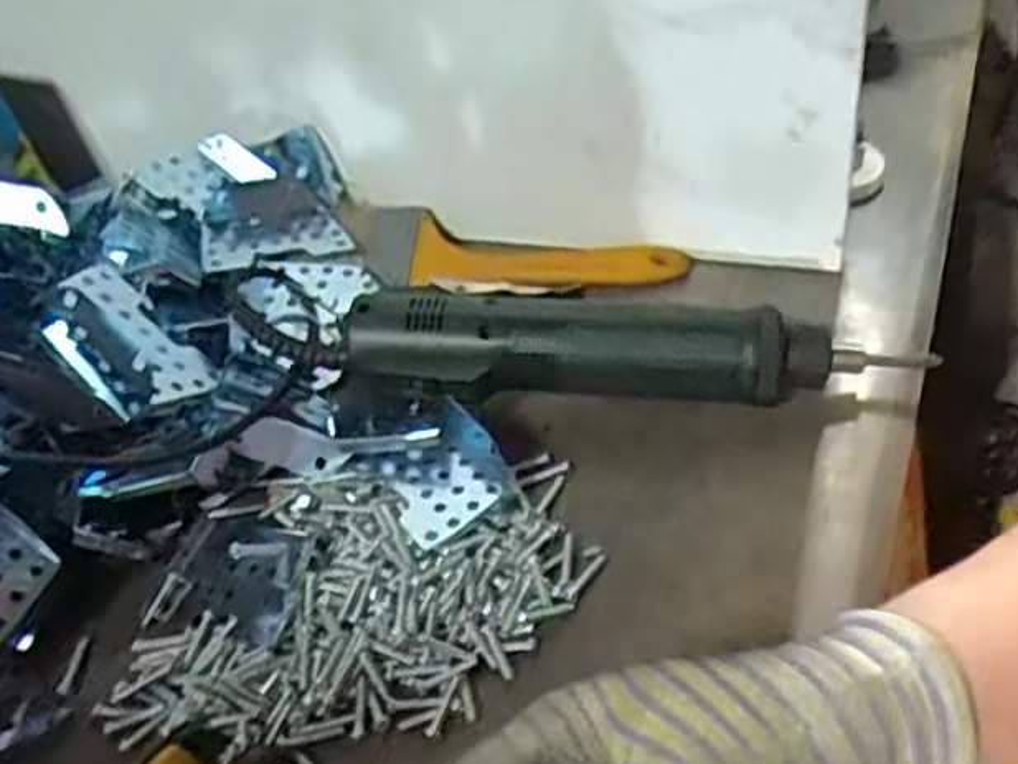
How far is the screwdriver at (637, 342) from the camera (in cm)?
41.1
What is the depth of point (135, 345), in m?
0.370
